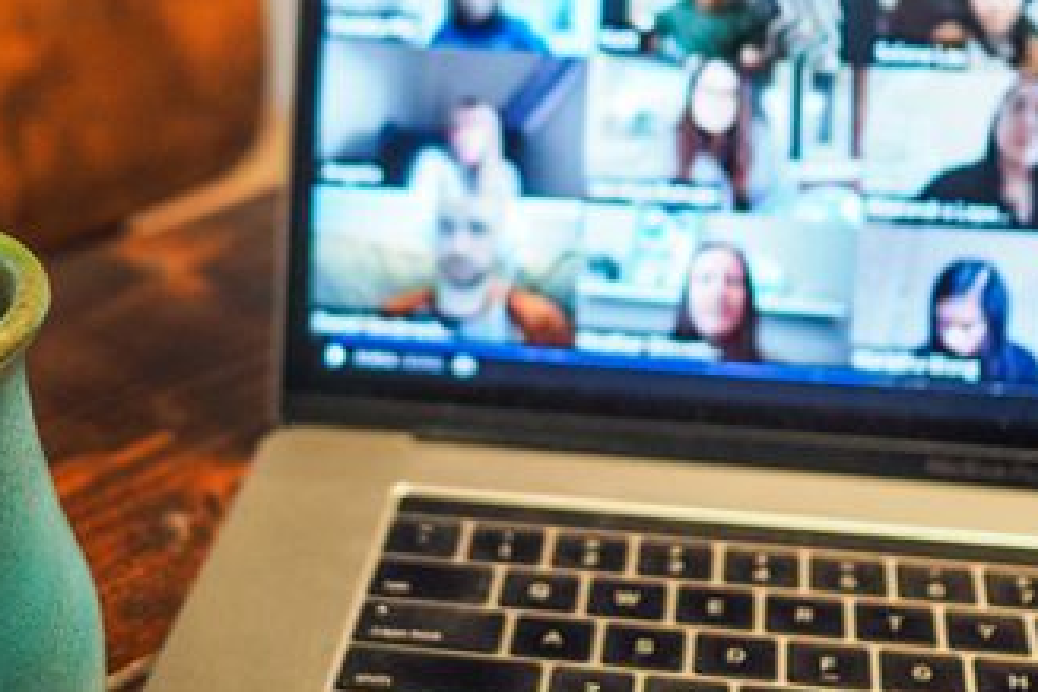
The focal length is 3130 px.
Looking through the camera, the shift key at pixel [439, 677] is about 61 cm away.
